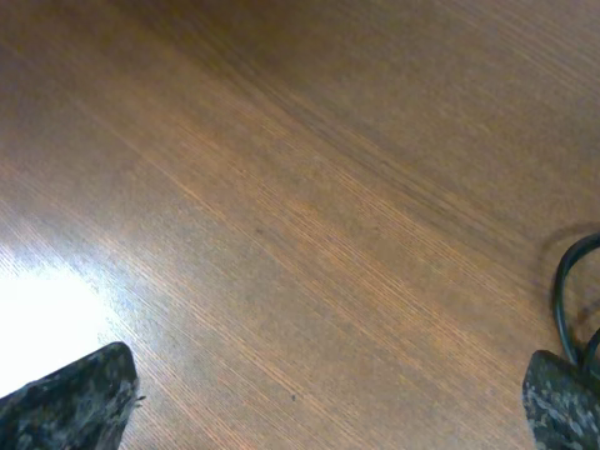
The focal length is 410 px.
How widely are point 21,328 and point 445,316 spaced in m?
0.35

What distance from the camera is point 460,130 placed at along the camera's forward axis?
13.22 inches

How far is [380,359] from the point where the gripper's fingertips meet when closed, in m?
0.23

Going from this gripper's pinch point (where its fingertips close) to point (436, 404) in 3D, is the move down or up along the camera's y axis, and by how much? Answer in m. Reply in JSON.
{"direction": "down", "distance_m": 0.100}

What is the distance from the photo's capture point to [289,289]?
32.9 centimetres

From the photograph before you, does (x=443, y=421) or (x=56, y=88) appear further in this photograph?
(x=56, y=88)

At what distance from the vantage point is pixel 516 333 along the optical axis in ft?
0.96

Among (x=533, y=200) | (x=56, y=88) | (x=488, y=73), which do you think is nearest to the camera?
(x=533, y=200)

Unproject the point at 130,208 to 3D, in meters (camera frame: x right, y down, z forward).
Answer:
(-0.146, -0.015, 0.368)

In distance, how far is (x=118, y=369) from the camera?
0.295ft

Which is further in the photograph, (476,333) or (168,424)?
(168,424)

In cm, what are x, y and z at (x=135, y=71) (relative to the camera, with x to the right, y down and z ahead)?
(-15.4, -14.5, 39.9)

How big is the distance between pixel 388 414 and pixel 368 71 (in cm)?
28.7

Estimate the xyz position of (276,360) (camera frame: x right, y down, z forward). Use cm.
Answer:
(-1.7, 10.6, 31.9)

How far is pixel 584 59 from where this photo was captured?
332mm

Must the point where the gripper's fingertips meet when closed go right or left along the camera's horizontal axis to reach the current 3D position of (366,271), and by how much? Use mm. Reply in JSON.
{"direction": "right", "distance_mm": 46}

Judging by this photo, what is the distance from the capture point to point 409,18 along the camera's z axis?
0.37 meters

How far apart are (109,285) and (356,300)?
207mm

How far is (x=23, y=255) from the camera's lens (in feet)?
1.23

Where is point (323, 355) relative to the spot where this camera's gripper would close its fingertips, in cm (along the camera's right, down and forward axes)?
(1.0, 6.7, 21.9)

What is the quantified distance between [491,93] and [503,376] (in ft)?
0.77

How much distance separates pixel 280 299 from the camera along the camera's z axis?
32.9cm

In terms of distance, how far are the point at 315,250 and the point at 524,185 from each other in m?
0.18

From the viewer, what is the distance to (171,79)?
0.39 meters

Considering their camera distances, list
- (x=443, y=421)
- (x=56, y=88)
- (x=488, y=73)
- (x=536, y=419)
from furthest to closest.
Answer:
1. (x=56, y=88)
2. (x=488, y=73)
3. (x=443, y=421)
4. (x=536, y=419)

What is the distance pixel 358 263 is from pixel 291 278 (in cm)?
5.5

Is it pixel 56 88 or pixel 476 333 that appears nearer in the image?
pixel 476 333
